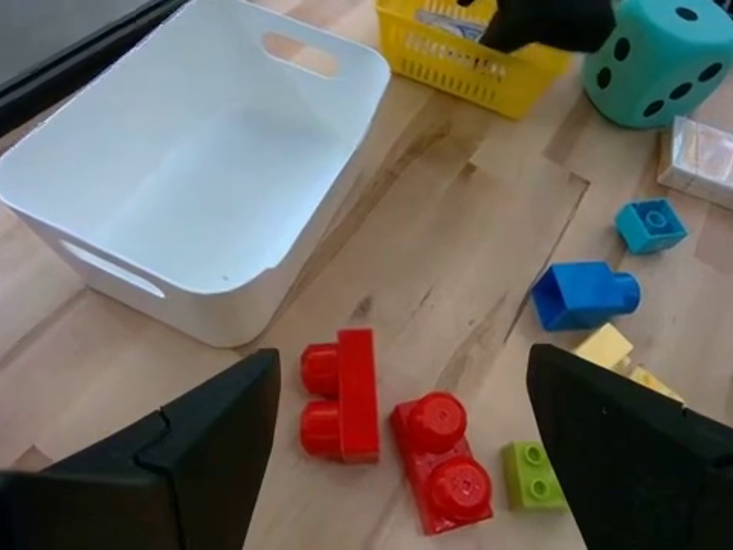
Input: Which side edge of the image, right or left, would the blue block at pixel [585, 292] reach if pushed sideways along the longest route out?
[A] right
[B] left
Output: B
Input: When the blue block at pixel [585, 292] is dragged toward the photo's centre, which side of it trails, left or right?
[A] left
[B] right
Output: B
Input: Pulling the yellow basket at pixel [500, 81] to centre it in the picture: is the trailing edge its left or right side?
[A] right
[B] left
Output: A
